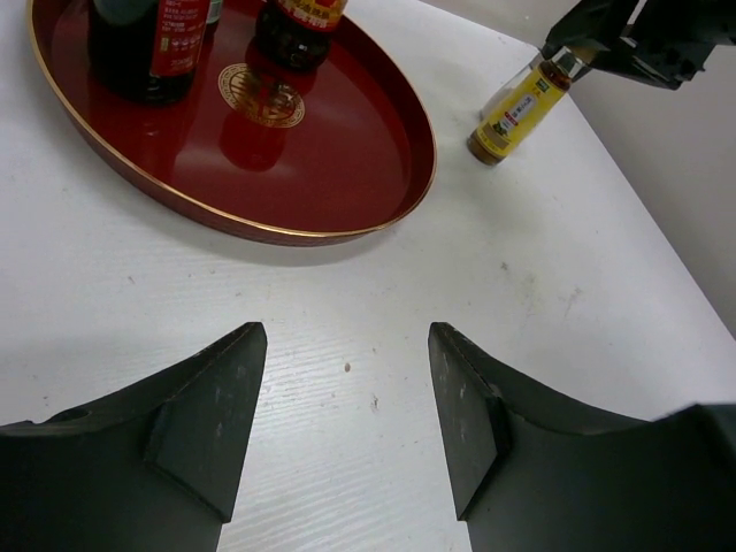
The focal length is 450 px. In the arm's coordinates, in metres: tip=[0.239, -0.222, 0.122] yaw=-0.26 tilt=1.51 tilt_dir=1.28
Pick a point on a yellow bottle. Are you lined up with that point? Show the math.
Yellow bottle: at (518, 114)
Going straight down, the gripper lands at: (246, 426)
Gap right in the picture ≈ 0.200 m
Gap up in the picture ≈ 0.311 m
Picture right, in the arm's axes = (cos(yaw), sin(yaw)) = (cos(-0.26), sin(-0.26)) = (0.966, -0.257)
Picture up, in the arm's axes = (-sin(yaw), cos(yaw)) = (0.257, 0.966)
Move = gap right × picture right + gap up × picture up = 0.200 × (0.966, -0.257) + 0.311 × (0.257, 0.966) = (0.273, 0.249) m
Target = tip + move = (0.239, -0.222) + (0.273, 0.249) = (0.512, 0.027) m
Distance to move = √(0.273² + 0.249²) = 0.369 m
Lined up (within 0.02 m)? 0.369 ≥ 0.02, so no
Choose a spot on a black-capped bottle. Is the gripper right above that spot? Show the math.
Black-capped bottle: at (144, 43)
Going straight down, the gripper lands at: (246, 426)
Gap right in the picture ≈ -0.106 m
Gap up in the picture ≈ 0.189 m
Picture right, in the arm's axes = (cos(yaw), sin(yaw)) = (cos(-0.26), sin(-0.26)) = (0.966, -0.257)
Picture up, in the arm's axes = (-sin(yaw), cos(yaw)) = (0.257, 0.966)
Move = gap right × picture right + gap up × picture up = -0.106 × (0.966, -0.257) + 0.189 × (0.257, 0.966) = (-0.054, 0.210) m
Target = tip + move = (0.239, -0.222) + (-0.054, 0.210) = (0.185, -0.012) m
Distance to move = √((-0.054)² + 0.210²) = 0.217 m
Lined up (within 0.02 m)? 0.217 ≥ 0.02, so no
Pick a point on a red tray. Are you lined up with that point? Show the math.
Red tray: at (328, 167)
Going straight down, the gripper lands at: (246, 426)
Gap right in the picture ≈ 0.031 m
Gap up in the picture ≈ 0.202 m
Picture right, in the arm's axes = (cos(yaw), sin(yaw)) = (cos(-0.26), sin(-0.26)) = (0.966, -0.257)
Picture up, in the arm's axes = (-sin(yaw), cos(yaw)) = (0.257, 0.966)
Move = gap right × picture right + gap up × picture up = 0.031 × (0.966, -0.257) + 0.202 × (0.257, 0.966) = (0.082, 0.187) m
Target = tip + move = (0.239, -0.222) + (0.082, 0.187) = (0.321, -0.035) m
Distance to move = √(0.082² + 0.187²) = 0.204 m
Lined up (within 0.02 m)? 0.204 ≥ 0.02, so no
